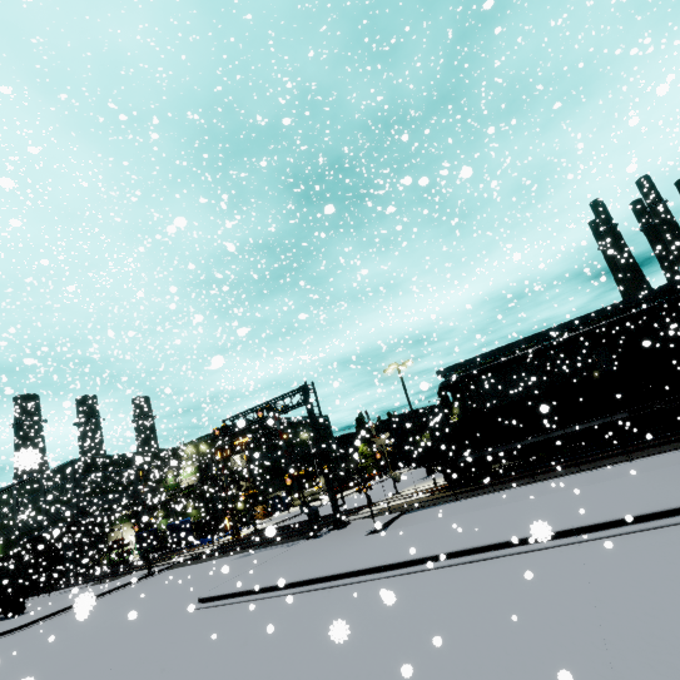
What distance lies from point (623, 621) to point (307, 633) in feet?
21.8

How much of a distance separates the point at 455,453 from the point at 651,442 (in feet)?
35.7

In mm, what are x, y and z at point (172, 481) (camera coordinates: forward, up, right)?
(66833, -23951, -27518)

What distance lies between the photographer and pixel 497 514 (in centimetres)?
1401

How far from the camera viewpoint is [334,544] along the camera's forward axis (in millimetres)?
18180

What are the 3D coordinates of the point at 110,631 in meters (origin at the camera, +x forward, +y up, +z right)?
(15.63, -11.54, -8.92)

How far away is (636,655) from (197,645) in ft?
34.8

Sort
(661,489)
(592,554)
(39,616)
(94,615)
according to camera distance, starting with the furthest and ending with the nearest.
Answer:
(39,616)
(94,615)
(661,489)
(592,554)

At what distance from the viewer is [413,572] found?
11034mm

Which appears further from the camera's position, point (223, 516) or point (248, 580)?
point (223, 516)

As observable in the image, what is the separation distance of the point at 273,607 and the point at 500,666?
8539 mm

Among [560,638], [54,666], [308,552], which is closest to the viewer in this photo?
[560,638]

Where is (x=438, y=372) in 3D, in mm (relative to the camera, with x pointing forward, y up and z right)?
(44418, -3988, 11300)

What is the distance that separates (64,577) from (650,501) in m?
62.4

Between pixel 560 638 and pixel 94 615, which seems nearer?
pixel 560 638

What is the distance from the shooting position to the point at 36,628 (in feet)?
72.8

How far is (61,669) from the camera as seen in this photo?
12468mm

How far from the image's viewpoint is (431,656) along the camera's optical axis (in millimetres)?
6299

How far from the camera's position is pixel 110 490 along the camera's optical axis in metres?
58.7

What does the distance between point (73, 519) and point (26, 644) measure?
43423mm

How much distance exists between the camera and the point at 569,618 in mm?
6133

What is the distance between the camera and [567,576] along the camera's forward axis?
768 cm
